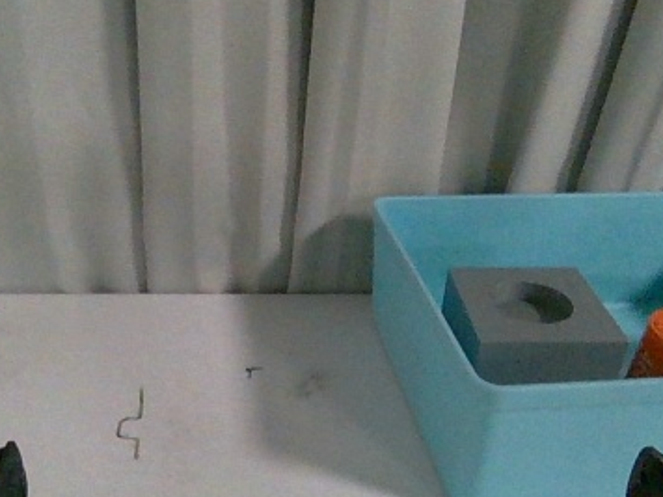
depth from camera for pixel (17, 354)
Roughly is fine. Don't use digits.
fifty-three centimetres
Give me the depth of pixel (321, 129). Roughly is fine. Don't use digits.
fifty-five centimetres
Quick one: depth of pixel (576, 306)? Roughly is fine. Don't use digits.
forty-seven centimetres
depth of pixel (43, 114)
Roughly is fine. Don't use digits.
fifty-two centimetres
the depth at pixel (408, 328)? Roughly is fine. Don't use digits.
fifty-one centimetres
